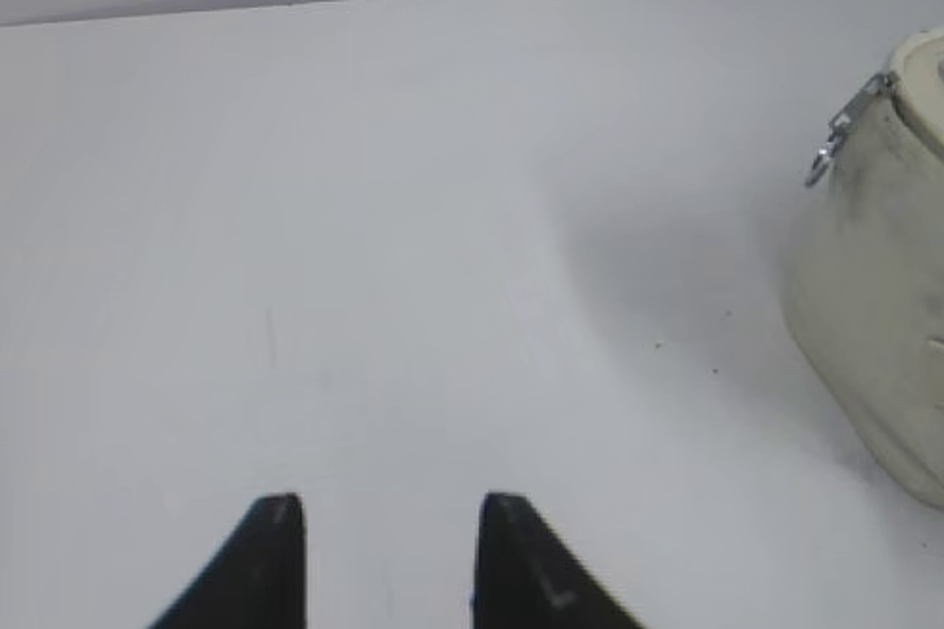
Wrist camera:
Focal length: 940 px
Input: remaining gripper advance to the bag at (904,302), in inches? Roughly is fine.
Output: 9 in
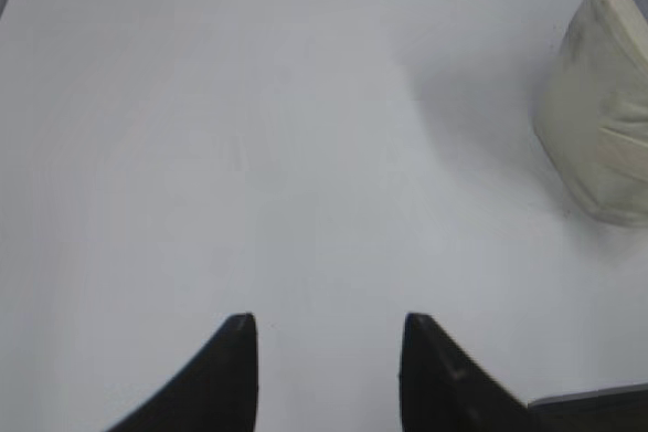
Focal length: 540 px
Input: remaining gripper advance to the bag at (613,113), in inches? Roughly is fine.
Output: 10 in
